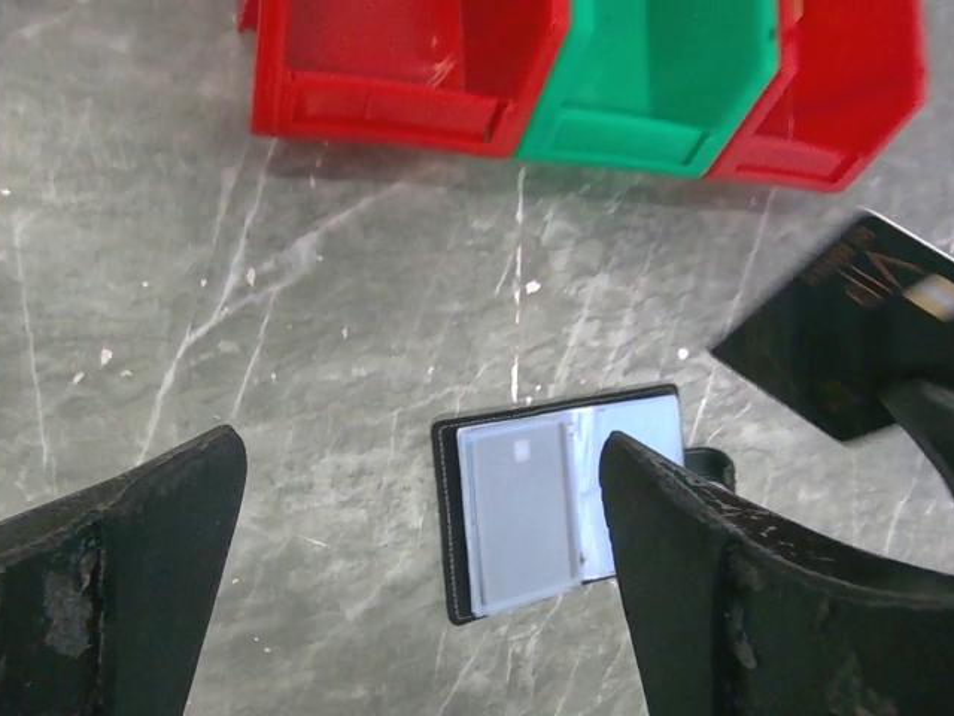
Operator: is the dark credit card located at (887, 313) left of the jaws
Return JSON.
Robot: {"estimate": false}
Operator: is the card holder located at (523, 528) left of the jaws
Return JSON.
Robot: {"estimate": false}
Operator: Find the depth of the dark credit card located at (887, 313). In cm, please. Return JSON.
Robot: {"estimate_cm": 16}
